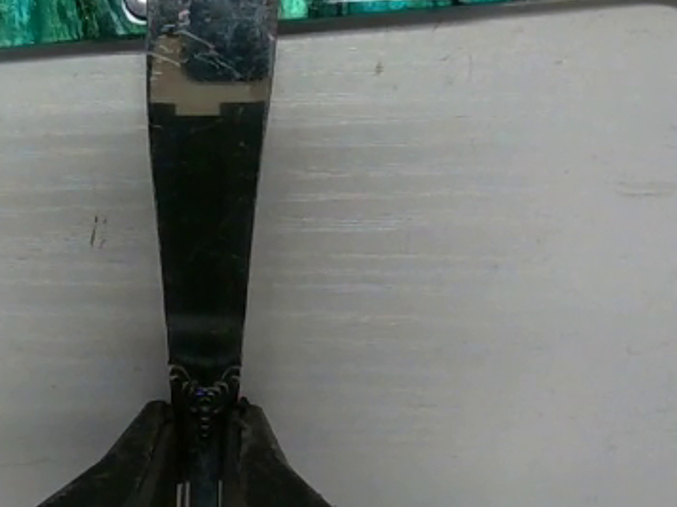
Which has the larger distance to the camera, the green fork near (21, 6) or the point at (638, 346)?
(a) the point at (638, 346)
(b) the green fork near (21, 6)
(a) the point at (638, 346)
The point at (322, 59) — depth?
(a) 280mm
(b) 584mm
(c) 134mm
(c) 134mm
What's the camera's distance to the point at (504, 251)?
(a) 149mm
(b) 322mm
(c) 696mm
(a) 149mm
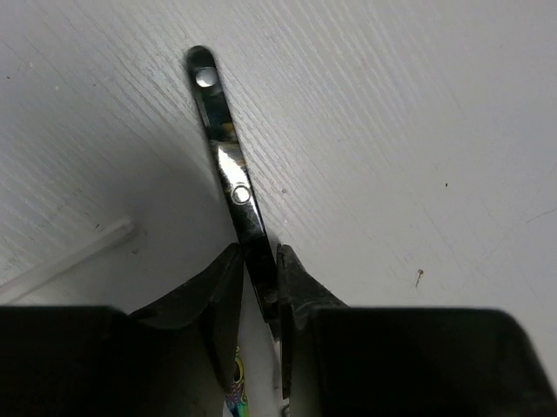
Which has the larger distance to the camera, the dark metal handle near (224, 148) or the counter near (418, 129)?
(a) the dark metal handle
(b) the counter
(b) the counter
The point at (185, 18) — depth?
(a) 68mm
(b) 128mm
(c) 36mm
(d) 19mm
(b) 128mm
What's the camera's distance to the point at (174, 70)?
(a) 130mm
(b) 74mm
(a) 130mm
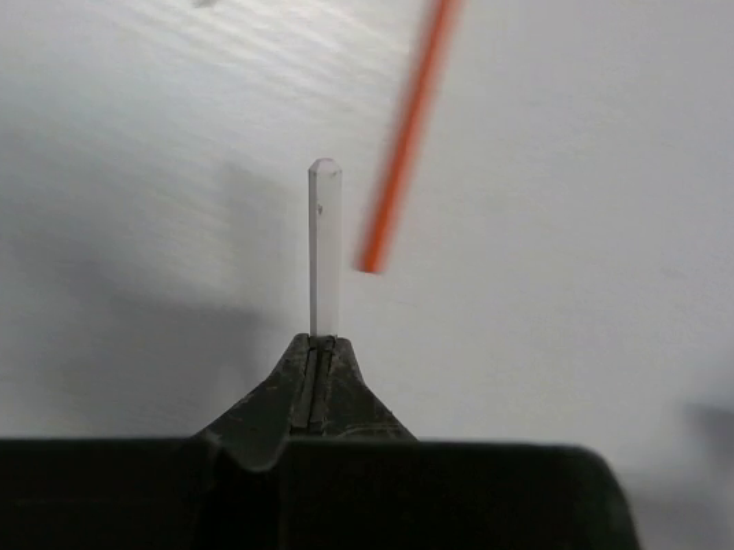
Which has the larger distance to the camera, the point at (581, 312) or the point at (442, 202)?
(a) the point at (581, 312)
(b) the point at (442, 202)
(a) the point at (581, 312)
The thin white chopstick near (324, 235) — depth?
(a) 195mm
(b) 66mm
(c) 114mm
(a) 195mm
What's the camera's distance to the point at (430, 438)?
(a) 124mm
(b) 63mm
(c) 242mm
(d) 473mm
(c) 242mm
